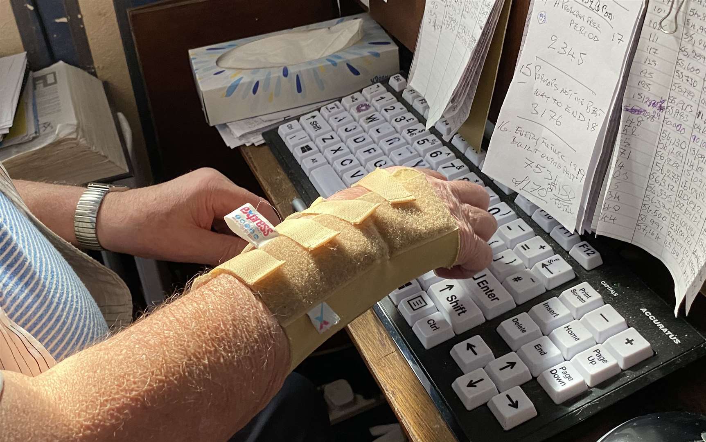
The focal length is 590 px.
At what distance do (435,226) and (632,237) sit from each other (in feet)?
0.60

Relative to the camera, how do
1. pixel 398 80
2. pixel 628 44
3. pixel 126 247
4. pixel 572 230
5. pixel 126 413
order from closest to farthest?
pixel 126 413
pixel 628 44
pixel 572 230
pixel 126 247
pixel 398 80

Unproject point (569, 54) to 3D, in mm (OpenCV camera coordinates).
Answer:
(192, -147, 522)

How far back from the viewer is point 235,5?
1021mm

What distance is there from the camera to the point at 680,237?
1.58 feet

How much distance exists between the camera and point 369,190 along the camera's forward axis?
538 millimetres

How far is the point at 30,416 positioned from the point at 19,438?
14 mm

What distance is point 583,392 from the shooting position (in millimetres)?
465

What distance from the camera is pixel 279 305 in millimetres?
436

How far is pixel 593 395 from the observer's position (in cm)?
46

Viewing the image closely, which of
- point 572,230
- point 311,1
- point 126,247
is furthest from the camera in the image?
point 311,1

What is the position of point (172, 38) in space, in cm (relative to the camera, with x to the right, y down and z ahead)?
(-31, -31, 100)

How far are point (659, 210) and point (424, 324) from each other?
0.22m

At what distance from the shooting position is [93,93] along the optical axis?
1.02 metres

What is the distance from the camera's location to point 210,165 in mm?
1130

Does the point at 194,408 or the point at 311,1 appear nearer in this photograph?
the point at 194,408

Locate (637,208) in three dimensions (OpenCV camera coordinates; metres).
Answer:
(0.25, -0.01, 0.52)

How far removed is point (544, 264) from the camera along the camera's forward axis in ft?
1.80

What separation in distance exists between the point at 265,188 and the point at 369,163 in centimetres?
14

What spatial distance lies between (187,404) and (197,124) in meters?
0.77

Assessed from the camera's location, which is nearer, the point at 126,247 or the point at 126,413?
the point at 126,413

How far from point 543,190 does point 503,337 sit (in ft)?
0.55

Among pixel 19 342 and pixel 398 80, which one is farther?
pixel 398 80
